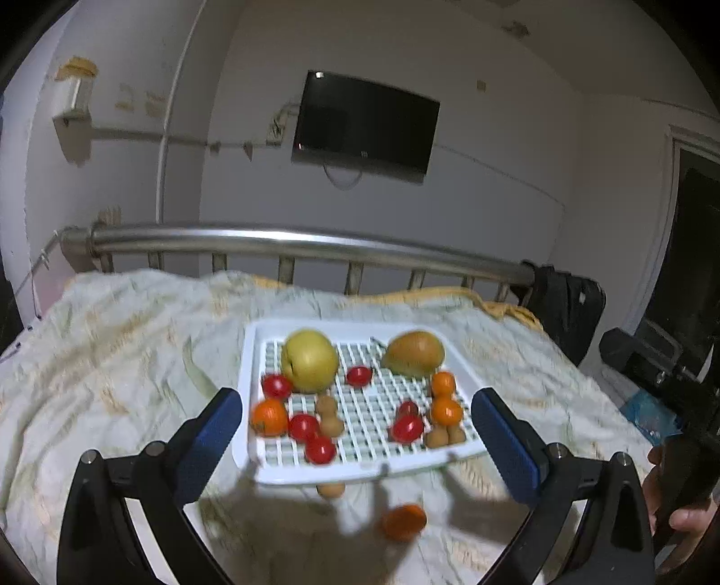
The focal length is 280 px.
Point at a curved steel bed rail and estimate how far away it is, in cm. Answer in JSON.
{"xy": [153, 240], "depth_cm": 41.3}
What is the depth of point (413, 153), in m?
1.330
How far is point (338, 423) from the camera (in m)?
0.261
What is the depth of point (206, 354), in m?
0.332
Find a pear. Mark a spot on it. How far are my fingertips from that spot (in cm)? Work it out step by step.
Where the fingertips would meet: pixel (355, 382), depth ≈ 13.1 cm
Pear: pixel (413, 354), depth ≈ 35.3 cm
Ahead = object depth - fingertip depth = 35.3 - 13.1 = 22.2 cm
Right of the fingertips ≈ 7.6 cm
Down from the fingertips ≈ 2.3 cm
Distance = √(ahead² + right² + down²) = √(22.2² + 7.6² + 2.3²) = 23.6 cm
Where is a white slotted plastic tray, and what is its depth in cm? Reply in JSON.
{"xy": [368, 453], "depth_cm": 25.6}
